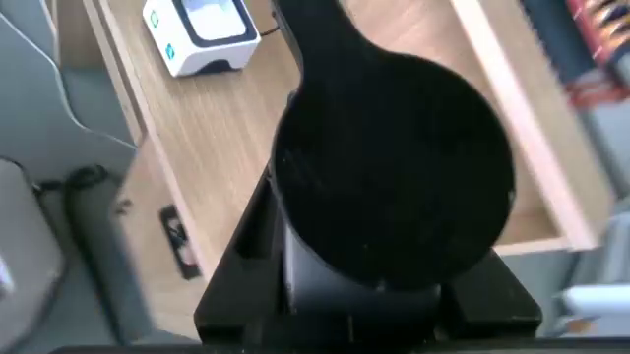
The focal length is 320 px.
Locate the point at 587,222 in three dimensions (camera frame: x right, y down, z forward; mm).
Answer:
(326, 58, 376)

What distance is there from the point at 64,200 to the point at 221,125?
28.22 inches

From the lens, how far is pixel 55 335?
791 mm

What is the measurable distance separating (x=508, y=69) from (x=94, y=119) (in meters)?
1.08

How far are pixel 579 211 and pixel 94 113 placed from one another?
118.2 cm

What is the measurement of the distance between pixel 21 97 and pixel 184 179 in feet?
2.85

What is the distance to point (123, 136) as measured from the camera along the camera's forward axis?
3.315 feet

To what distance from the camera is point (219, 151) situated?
41.4cm

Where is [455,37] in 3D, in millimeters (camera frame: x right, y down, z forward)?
(251, -239, 560)

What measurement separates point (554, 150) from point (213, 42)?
0.43m

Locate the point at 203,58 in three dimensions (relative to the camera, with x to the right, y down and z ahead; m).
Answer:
(-0.133, -0.142, 0.393)

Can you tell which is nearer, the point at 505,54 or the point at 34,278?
the point at 505,54

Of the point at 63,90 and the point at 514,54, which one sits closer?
the point at 514,54

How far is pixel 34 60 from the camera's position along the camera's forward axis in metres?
0.95

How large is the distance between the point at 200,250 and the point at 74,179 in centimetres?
75.3

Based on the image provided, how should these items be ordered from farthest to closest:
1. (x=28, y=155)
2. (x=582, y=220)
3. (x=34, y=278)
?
1. (x=28, y=155)
2. (x=34, y=278)
3. (x=582, y=220)

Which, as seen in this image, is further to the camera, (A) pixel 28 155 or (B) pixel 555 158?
(A) pixel 28 155

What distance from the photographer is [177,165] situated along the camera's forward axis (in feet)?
1.25

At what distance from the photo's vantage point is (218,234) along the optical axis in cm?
38.0

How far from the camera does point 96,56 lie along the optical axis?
3.090ft

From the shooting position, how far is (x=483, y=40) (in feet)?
1.26

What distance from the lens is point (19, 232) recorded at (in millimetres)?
645

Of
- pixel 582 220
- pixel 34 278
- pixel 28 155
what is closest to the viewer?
pixel 582 220
